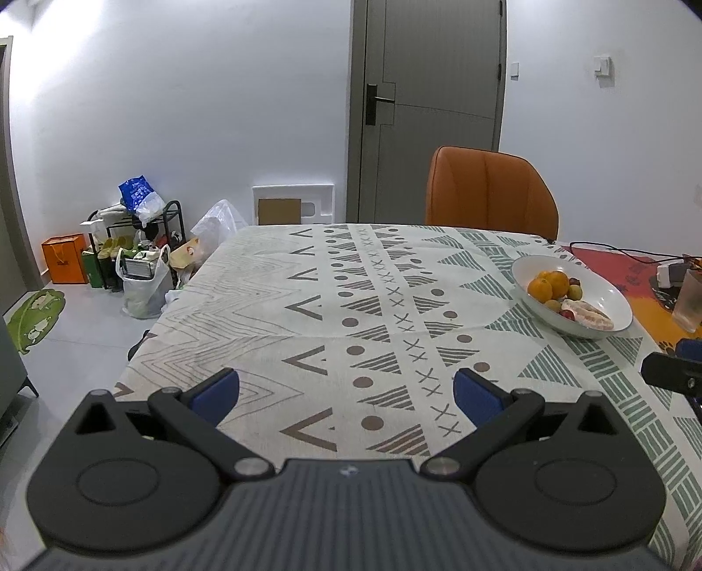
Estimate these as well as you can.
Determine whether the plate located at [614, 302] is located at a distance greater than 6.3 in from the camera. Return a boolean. true
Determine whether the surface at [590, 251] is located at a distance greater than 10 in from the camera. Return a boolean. true
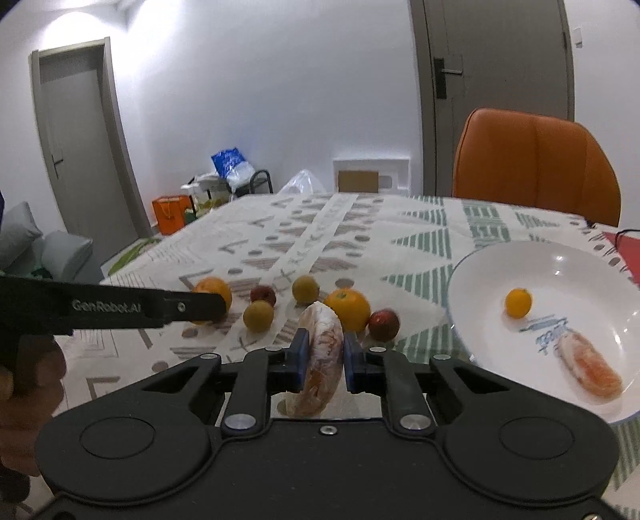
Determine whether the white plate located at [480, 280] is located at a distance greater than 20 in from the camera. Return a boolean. false
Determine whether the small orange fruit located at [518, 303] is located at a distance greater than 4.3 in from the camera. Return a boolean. true
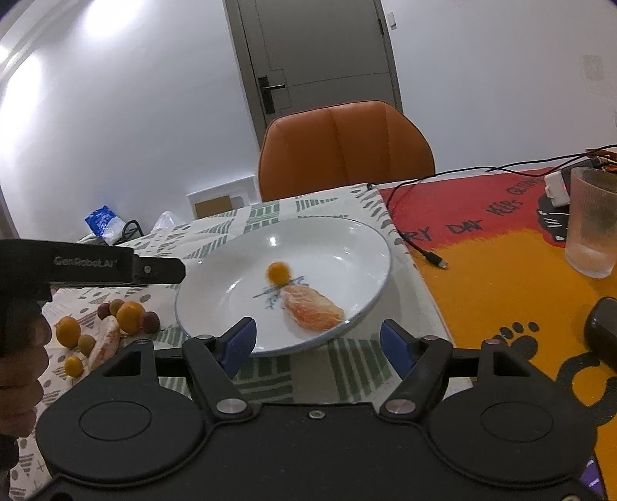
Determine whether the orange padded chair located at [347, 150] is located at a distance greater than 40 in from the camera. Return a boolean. false
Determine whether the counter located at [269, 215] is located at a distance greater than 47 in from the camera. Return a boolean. false
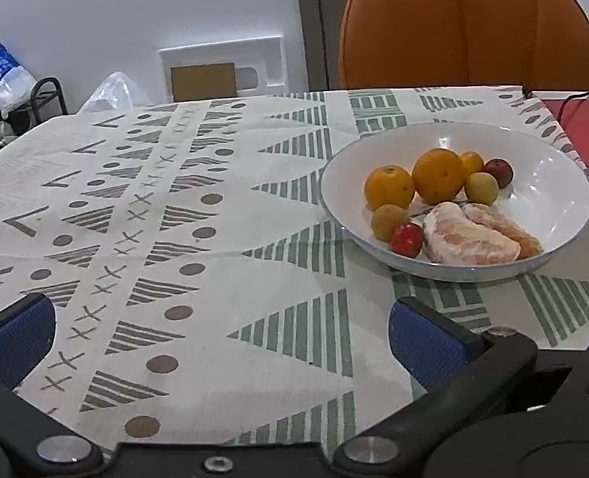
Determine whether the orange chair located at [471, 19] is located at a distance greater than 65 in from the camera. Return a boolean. false
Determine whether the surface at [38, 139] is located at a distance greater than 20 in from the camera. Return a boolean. true
